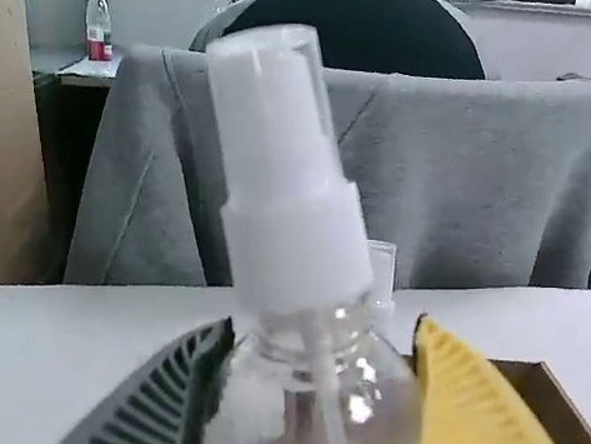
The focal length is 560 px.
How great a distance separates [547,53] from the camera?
232.5 cm

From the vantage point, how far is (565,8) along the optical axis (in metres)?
2.26

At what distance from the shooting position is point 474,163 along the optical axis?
0.50 m

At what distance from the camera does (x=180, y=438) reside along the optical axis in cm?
11.4

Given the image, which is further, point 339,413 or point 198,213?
point 198,213

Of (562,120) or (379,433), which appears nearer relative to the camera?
(379,433)

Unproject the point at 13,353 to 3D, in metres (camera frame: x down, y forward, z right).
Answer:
(0.092, 0.400, -0.199)

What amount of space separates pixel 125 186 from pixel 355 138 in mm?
215

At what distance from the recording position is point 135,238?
1.749 feet

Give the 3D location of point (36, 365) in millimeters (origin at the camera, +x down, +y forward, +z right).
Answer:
(98, 388, -177)

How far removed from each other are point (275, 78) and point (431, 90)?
15.08 inches

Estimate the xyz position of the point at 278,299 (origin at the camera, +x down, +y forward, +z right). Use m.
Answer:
(0.017, 0.121, -0.004)

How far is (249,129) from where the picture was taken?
0.12m

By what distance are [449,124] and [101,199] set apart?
32.2 cm

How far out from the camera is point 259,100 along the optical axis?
0.381 feet

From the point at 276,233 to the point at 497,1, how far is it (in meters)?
2.46

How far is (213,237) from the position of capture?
0.55m

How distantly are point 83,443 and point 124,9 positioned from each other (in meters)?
2.37

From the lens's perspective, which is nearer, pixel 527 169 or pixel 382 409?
pixel 382 409

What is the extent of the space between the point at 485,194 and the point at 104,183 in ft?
1.15

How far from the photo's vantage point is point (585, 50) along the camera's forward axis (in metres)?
2.32
